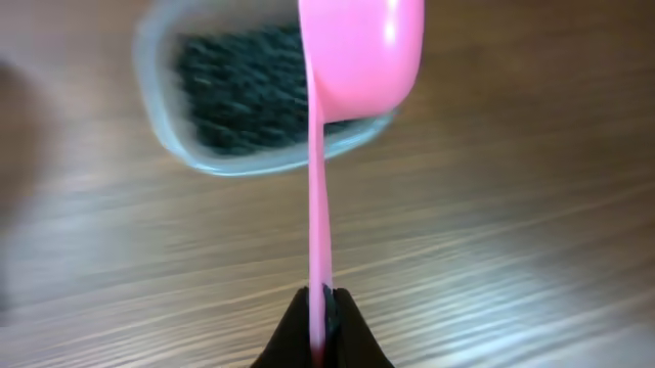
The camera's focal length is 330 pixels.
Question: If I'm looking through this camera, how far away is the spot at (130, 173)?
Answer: 0.269 m

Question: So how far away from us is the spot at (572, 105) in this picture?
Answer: 0.323 m

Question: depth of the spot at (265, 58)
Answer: 0.248 m

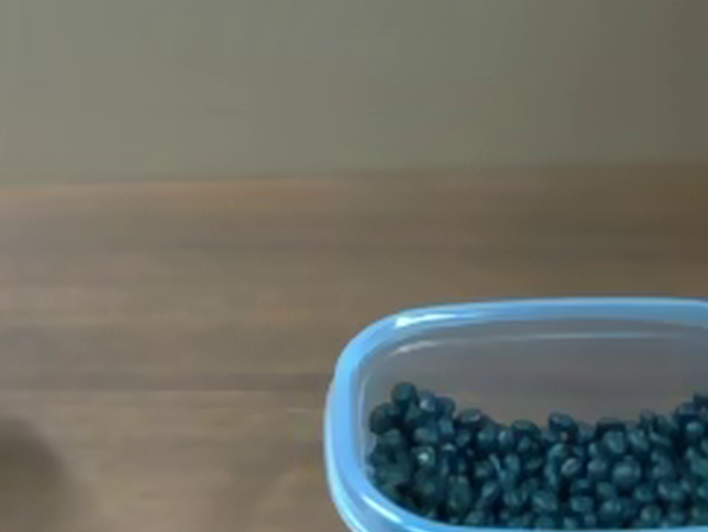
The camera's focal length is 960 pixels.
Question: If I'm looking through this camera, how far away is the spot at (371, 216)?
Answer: 0.573 m

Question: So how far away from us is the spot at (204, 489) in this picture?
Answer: 0.375 m

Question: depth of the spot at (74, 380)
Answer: 0.436 m

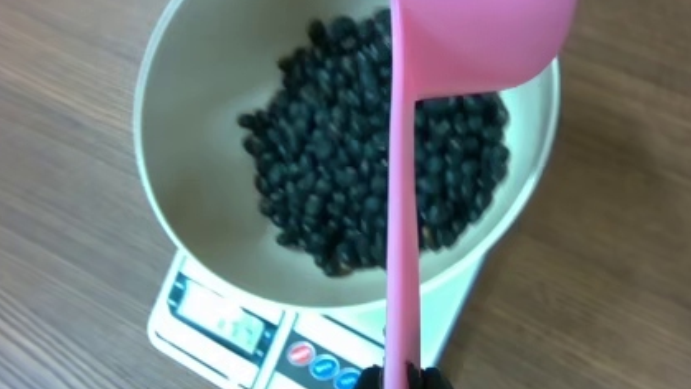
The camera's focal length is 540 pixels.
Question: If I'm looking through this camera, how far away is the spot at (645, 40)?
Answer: 0.270 m

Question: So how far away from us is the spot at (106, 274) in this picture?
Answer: 0.344 m

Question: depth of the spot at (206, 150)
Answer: 0.258 m

